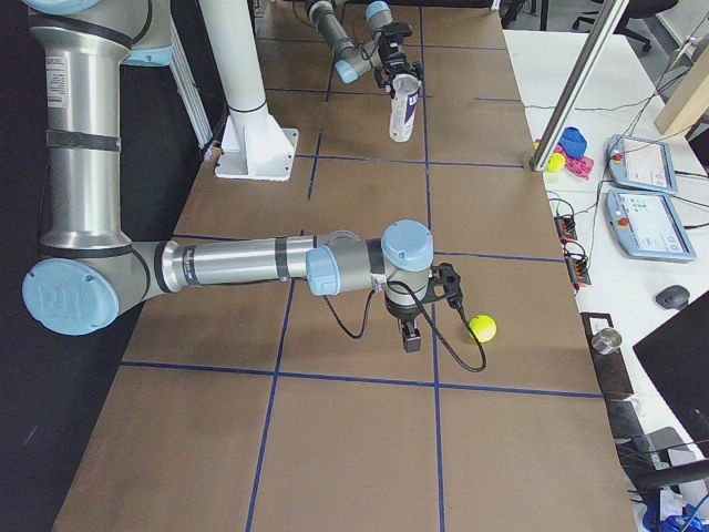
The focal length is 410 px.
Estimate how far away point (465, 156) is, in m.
1.486
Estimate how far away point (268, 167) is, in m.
1.429
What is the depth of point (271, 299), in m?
1.143
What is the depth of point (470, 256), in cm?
122.9
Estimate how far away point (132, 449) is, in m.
0.922
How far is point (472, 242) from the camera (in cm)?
126.1
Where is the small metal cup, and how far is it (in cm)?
(608, 340), 108.2 cm
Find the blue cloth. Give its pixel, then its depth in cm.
(574, 143), 164.8 cm
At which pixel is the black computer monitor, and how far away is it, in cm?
(676, 356), 88.2 cm
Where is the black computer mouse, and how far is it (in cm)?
(676, 297), 123.3 cm
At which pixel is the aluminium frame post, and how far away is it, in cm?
(609, 19), 101.9 cm
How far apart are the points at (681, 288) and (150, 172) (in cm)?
168.2
